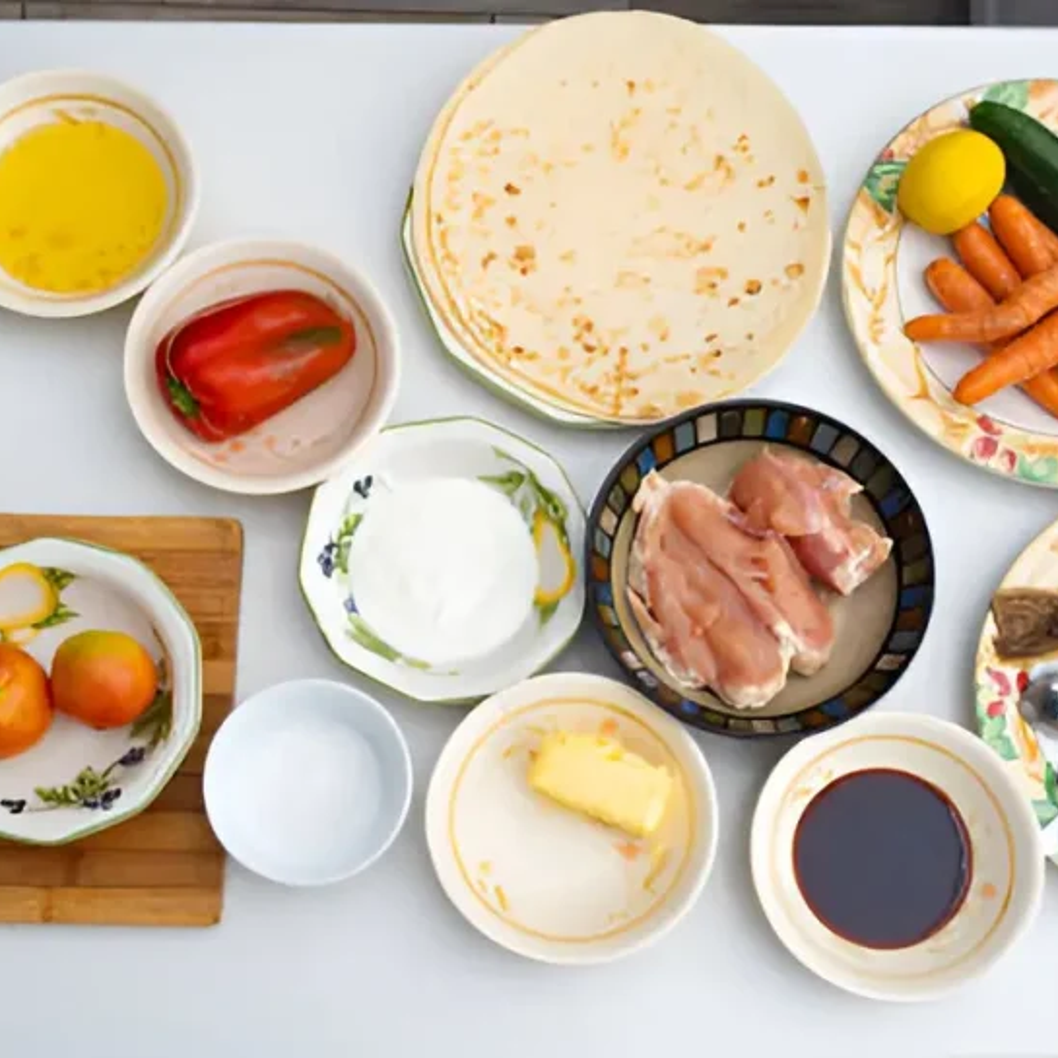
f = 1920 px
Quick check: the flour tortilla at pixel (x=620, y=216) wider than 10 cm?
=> Yes
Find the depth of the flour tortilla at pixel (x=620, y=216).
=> 118.9 cm
